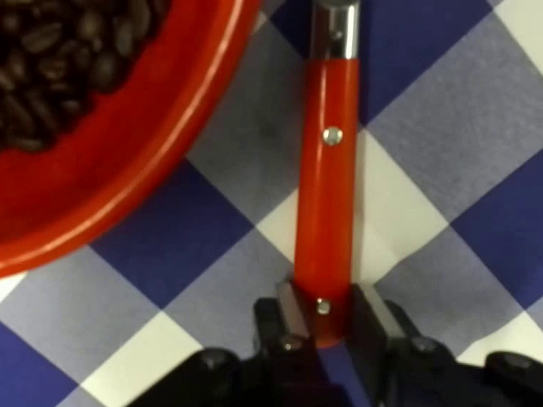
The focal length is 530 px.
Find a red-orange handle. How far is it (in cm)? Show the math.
Pixel: (332, 80)
Opposite edges: (298, 201), (353, 203)
Size in pixels = sqrt((353 - 298)^2 + (203 - 201)^2) = 55 px
Real size: about 1.6 cm
Depth = focal length * real size / size in pixels = 530 * 1.6 / 55 = 15.4 cm
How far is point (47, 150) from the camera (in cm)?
14.2
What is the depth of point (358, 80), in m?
0.148
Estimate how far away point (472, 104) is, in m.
0.149
